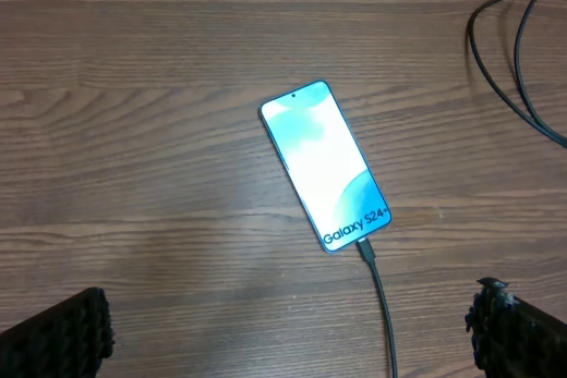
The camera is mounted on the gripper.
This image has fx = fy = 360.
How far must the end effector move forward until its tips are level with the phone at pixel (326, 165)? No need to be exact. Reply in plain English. Projected onto the approach axis, the distance from the fingertips to the phone at pixel (326, 165) comes to 24cm.
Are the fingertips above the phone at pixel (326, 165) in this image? No.
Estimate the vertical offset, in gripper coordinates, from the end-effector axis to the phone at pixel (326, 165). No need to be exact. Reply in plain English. The TCP, moving up or down in the gripper's own frame to center on the phone at pixel (326, 165), needs to go 6cm down.
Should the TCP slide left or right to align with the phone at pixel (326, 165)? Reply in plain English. Relative to my fingers, the phone at pixel (326, 165) is on my right.
